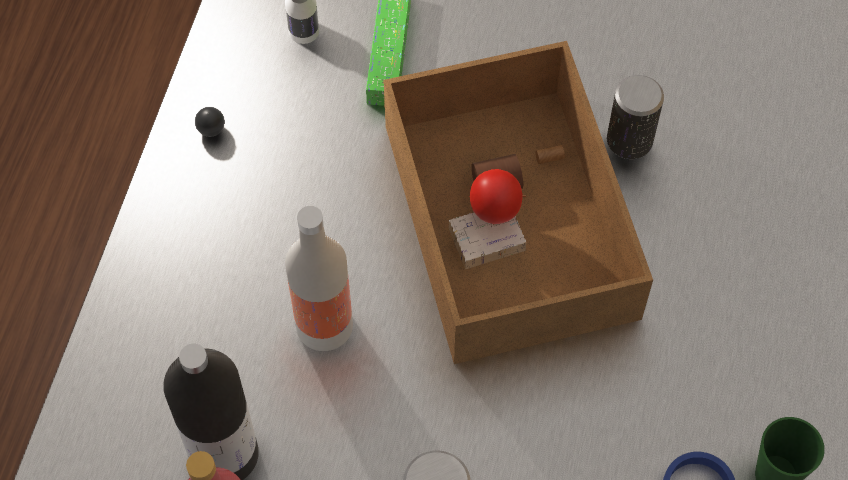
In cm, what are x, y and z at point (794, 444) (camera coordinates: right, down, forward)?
(46.4, 25.6, 198.1)

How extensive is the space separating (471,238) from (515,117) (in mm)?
221

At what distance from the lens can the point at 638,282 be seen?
2005mm

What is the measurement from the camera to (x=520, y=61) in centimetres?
217.9

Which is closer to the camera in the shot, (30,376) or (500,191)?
(500,191)

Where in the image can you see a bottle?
(319, 284)

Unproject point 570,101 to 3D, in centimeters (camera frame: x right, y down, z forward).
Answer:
(20.4, -19.3, 220.2)

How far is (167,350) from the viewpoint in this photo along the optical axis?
2.09m

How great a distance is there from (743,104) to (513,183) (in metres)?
0.40

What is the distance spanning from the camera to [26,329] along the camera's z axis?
2.84 meters

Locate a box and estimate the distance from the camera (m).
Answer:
(485, 239), 2.137 m

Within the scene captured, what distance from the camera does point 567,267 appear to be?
7.040 feet

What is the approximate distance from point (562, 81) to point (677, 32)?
0.22 meters

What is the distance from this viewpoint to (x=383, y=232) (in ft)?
7.13

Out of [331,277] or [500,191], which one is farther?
[500,191]

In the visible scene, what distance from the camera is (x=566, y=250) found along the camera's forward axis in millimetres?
2158

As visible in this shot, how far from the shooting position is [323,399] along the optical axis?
2060mm

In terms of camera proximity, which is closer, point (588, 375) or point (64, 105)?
point (588, 375)

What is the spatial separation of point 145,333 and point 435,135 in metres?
0.49
